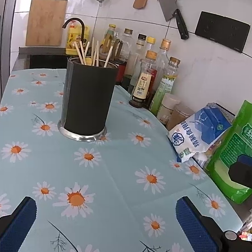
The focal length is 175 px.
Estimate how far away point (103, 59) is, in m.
0.744
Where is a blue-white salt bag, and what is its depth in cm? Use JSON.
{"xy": [197, 136], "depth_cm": 40.6}
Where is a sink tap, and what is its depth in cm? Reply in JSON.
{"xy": [83, 28], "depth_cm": 91.1}
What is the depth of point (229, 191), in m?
0.334
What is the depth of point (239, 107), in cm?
33.9
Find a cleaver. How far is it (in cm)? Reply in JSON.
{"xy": [171, 8], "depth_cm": 43.3}
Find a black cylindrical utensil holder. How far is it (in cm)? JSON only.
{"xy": [88, 97], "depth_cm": 32.4}
